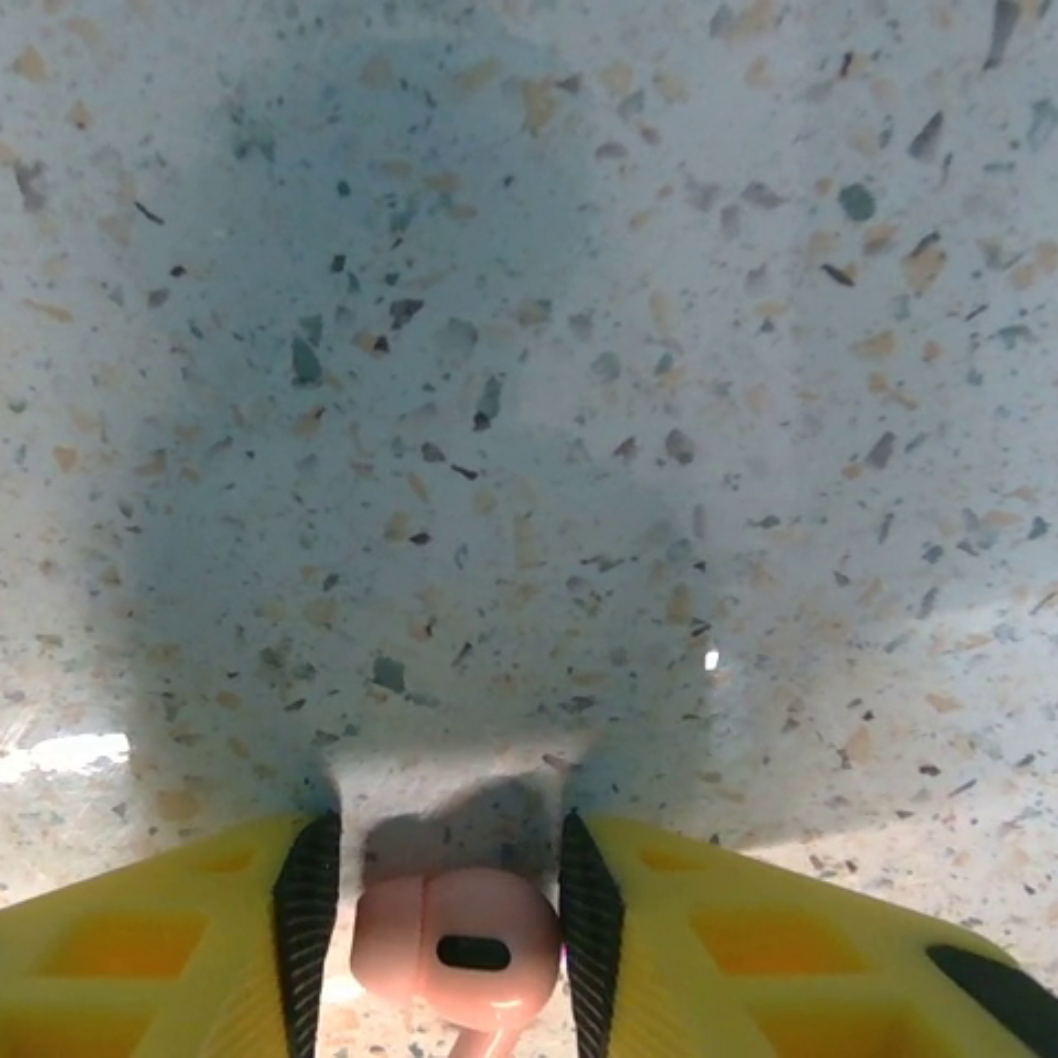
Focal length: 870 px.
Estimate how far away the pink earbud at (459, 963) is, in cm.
8.8
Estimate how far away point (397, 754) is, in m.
0.089
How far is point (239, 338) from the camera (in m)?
0.073
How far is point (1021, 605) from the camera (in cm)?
8.5
